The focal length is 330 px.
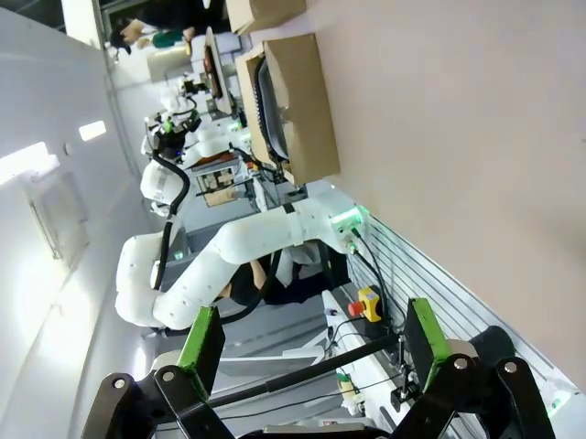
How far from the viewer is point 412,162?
1.129 feet

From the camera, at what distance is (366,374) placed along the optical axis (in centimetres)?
90.4

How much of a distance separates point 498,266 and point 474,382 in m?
0.21

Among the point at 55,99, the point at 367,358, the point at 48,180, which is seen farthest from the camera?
the point at 55,99

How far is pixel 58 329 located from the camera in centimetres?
205.0

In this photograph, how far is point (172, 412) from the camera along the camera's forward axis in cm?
8.4

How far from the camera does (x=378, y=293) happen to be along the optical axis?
937 millimetres

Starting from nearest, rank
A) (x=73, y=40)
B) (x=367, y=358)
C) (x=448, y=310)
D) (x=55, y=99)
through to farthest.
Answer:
(x=448, y=310) < (x=367, y=358) < (x=55, y=99) < (x=73, y=40)

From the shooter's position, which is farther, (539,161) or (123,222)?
(123,222)

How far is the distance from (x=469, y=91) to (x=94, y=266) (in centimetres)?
361.3

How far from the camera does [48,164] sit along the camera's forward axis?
2457mm

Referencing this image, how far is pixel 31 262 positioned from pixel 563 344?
278.5 cm

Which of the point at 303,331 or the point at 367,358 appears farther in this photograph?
the point at 303,331

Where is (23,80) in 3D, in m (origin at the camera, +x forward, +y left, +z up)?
(2.086, 2.461, 1.325)

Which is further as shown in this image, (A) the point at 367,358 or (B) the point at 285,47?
(A) the point at 367,358

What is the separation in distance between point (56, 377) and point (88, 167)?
2524mm

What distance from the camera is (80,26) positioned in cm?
392.8

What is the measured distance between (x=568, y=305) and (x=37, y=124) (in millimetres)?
3523

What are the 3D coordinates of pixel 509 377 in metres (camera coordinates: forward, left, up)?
(0.076, -0.064, -0.045)

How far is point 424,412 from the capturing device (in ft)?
0.23

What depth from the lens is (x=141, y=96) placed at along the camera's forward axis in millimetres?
5016

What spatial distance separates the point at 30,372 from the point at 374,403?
84.54 inches

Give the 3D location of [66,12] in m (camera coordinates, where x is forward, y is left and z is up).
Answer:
(3.741, 3.778, 3.564)
